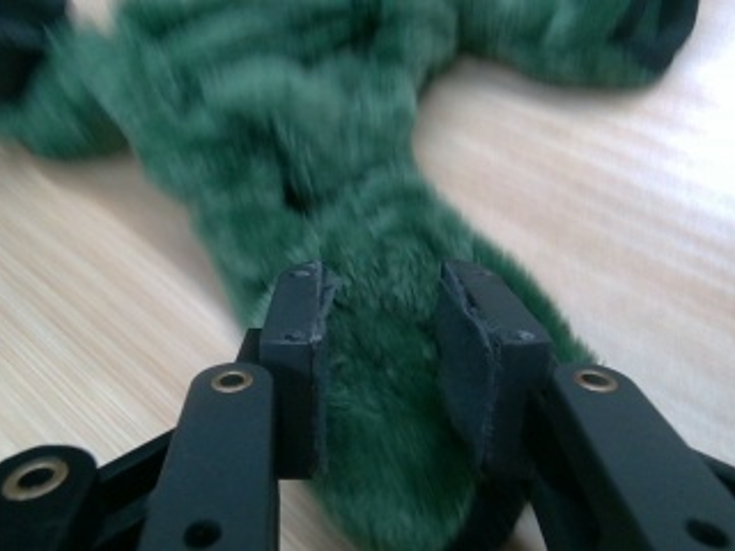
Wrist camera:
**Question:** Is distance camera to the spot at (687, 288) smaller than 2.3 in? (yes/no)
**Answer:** no

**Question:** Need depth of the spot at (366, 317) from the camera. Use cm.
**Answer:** 9.3

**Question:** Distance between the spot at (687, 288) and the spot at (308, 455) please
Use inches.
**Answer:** 3.9

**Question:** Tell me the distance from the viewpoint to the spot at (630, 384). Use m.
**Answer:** 0.067

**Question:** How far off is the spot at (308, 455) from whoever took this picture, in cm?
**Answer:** 7.2

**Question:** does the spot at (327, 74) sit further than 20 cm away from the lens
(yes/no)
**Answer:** no

